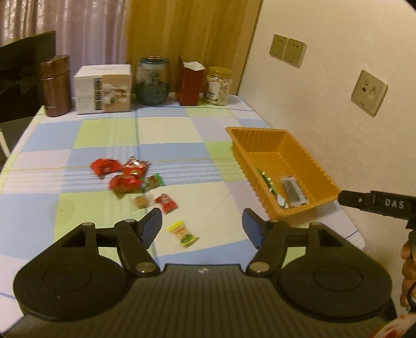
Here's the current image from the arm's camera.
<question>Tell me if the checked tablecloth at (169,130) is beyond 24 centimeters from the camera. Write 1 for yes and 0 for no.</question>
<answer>1</answer>
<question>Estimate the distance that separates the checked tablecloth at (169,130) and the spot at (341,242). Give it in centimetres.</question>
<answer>53.1 centimeters</answer>
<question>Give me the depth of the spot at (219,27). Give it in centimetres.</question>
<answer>63.6 centimeters</answer>
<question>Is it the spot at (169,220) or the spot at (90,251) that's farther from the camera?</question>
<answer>the spot at (169,220)</answer>
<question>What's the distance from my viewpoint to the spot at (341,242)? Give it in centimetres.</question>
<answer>6.7 centimeters</answer>
